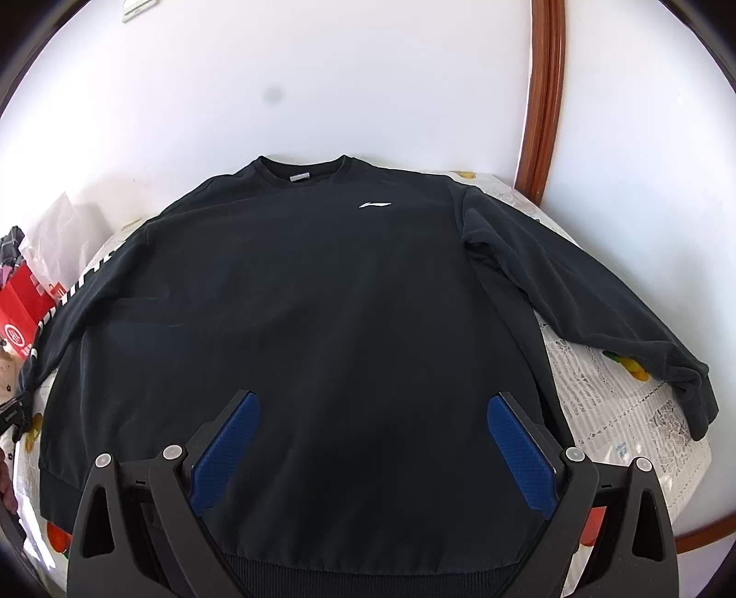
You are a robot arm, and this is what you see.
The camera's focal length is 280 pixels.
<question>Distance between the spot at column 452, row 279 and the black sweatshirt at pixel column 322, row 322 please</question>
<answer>13.6 cm</answer>
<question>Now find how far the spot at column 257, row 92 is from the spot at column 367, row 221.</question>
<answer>37.6 cm</answer>
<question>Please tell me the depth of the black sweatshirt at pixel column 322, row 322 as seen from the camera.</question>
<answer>24.4 cm</answer>
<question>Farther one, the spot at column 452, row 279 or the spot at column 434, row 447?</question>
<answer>the spot at column 452, row 279</answer>
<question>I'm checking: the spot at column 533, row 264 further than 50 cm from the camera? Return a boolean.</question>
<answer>false</answer>
